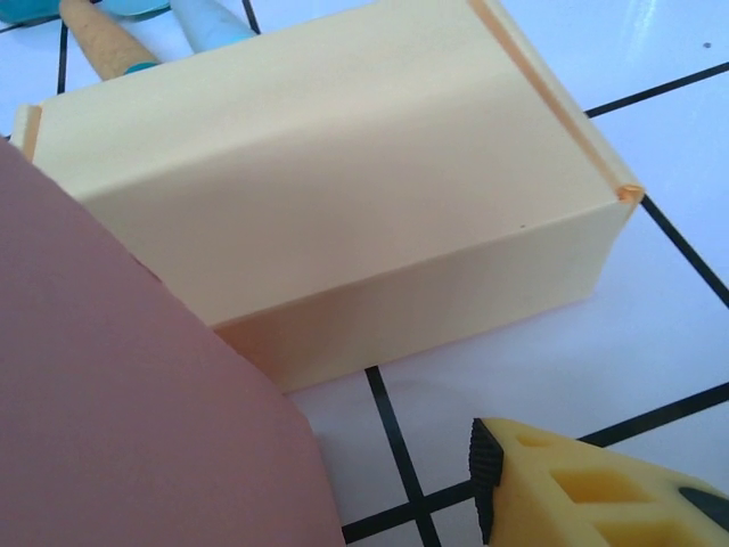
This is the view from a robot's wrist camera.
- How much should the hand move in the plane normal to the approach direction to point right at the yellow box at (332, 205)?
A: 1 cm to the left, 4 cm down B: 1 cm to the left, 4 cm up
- B
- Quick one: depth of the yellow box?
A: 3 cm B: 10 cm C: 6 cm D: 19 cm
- B
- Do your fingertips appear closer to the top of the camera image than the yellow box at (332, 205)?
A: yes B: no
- B
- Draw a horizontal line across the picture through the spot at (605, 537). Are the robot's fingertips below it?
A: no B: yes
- A
